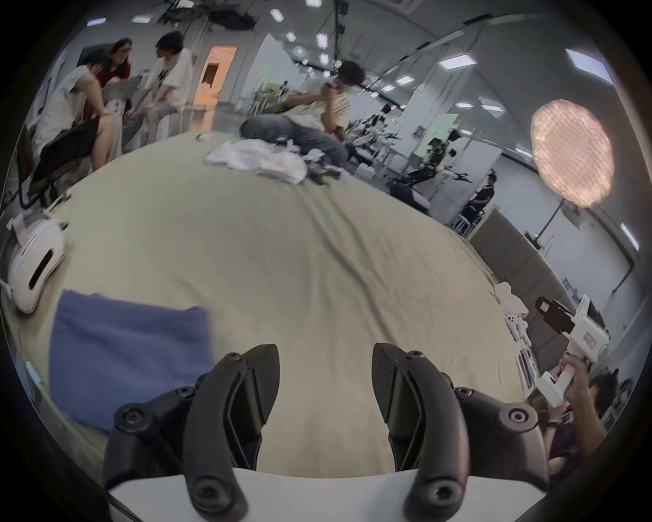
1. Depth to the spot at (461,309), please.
Roughly 49.1 centimetres.
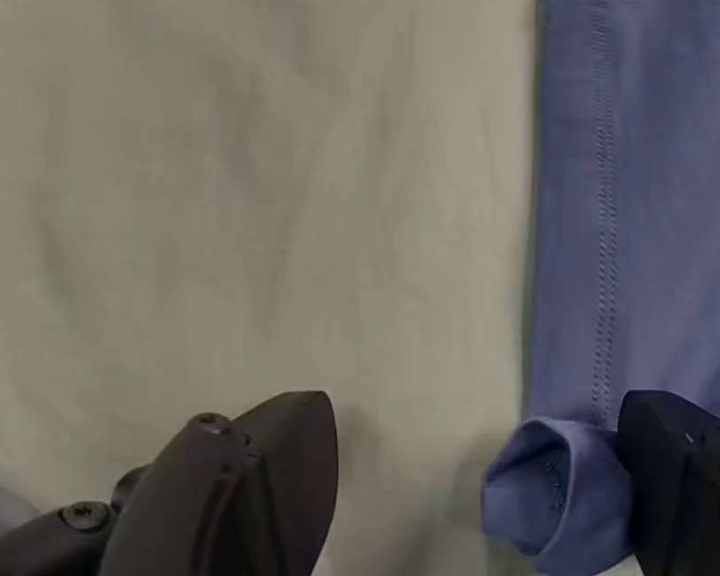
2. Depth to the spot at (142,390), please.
Roughly 14.3 centimetres.
